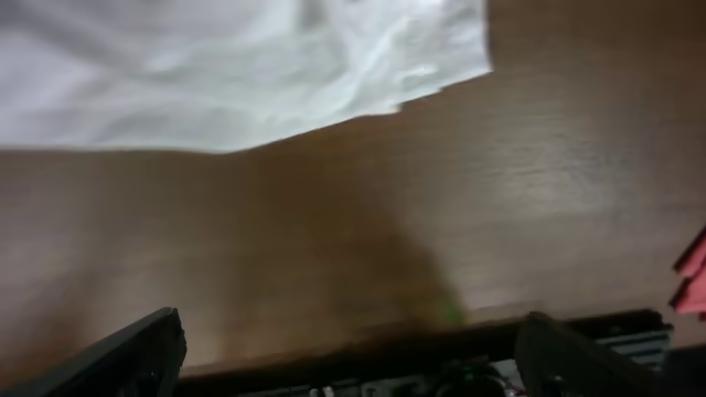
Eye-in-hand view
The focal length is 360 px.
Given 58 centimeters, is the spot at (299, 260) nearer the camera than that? yes
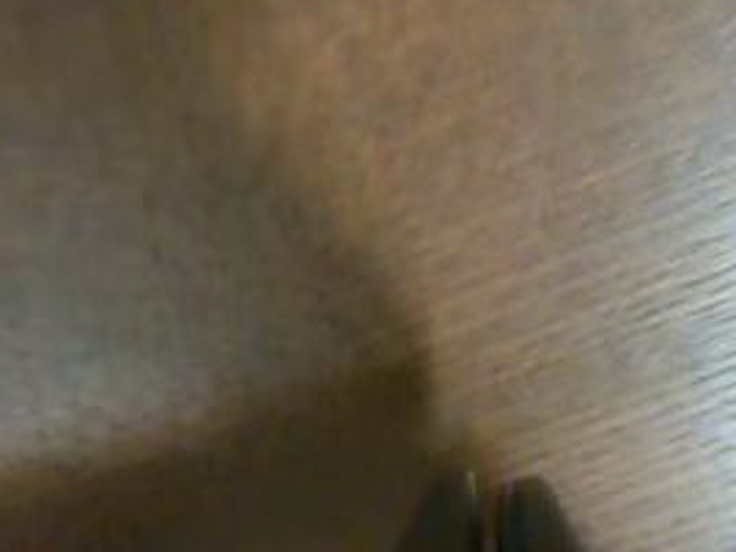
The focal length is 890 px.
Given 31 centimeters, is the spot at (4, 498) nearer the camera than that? yes
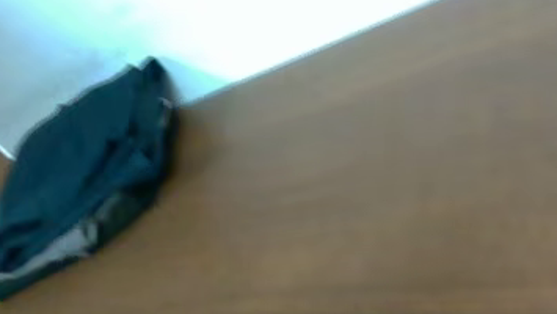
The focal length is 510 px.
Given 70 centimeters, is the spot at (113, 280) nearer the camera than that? yes
